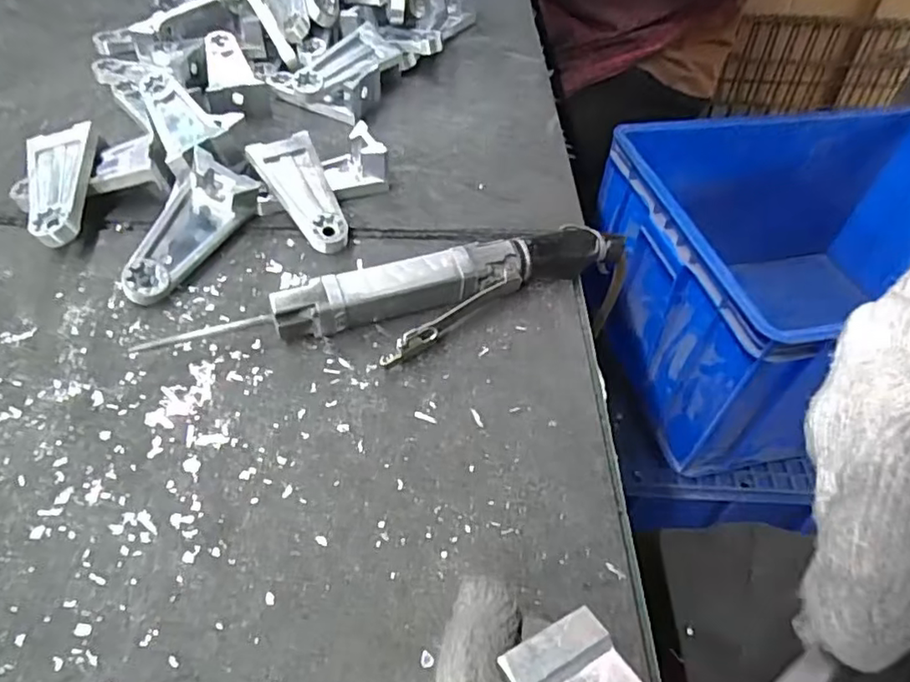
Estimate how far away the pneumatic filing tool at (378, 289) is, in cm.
35.0
